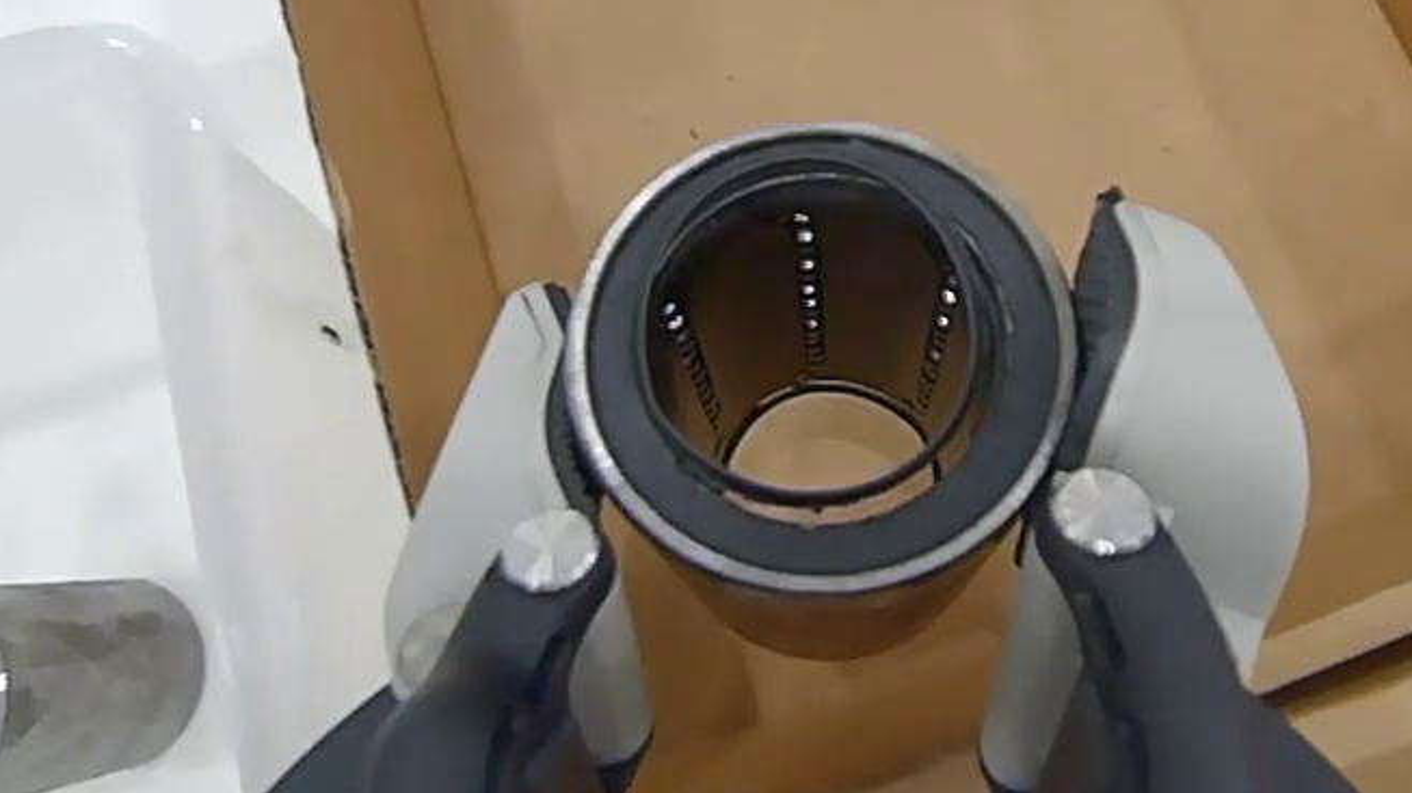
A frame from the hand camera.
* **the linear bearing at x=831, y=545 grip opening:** 5.2 cm.
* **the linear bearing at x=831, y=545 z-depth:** 9.7 cm.
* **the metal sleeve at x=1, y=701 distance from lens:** 15.5 cm.
